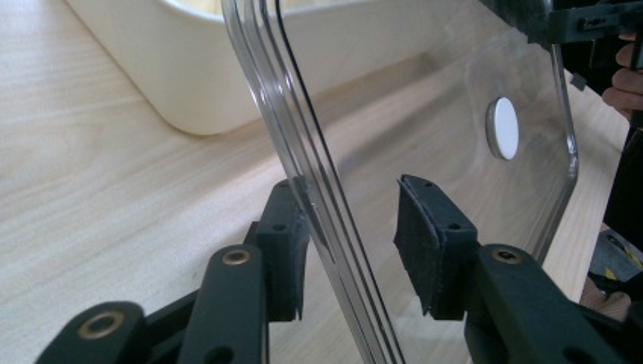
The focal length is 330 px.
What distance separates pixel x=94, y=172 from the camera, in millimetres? 150
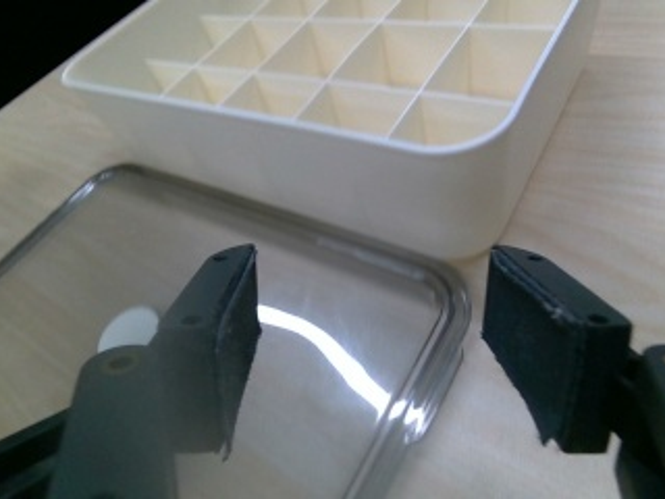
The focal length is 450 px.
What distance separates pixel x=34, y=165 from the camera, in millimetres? 389
